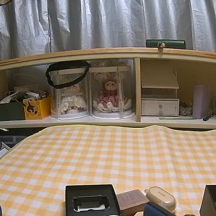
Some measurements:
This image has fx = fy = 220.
Input: Find the distance between the silver curtain at 130,18 and the camera. I need it in centimetres. Number only.
Output: 103.7
Input: Find the distance between the spot at 207,76 and the camera. I need it in centimetres. Number only.
Output: 99.1
Input: Find the distance between the spot at 188,173 and the camera. I need it in centimetres. Number only.
Output: 53.4
Input: Find the distance between the spot at 143,32 and the camera. I need it in centimetres. Number only.
Output: 105.1
